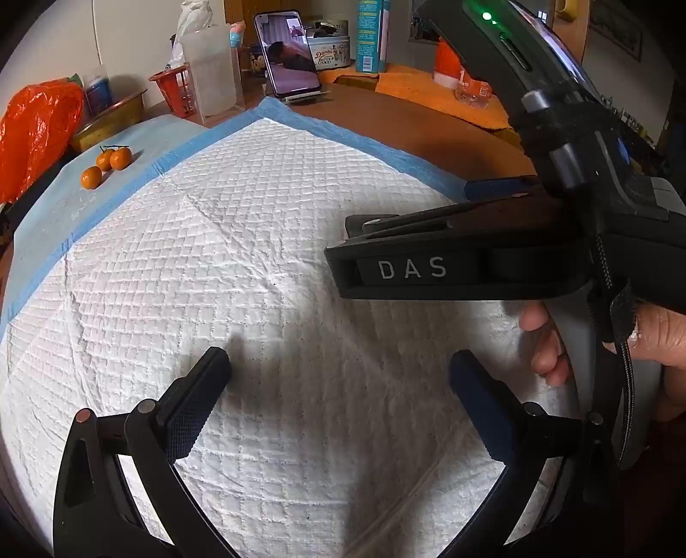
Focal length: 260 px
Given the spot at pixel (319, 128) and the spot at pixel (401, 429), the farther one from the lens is the spot at pixel (319, 128).
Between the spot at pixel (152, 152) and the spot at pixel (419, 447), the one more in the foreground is the spot at pixel (419, 447).
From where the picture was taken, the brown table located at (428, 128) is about 26.5 cm away.
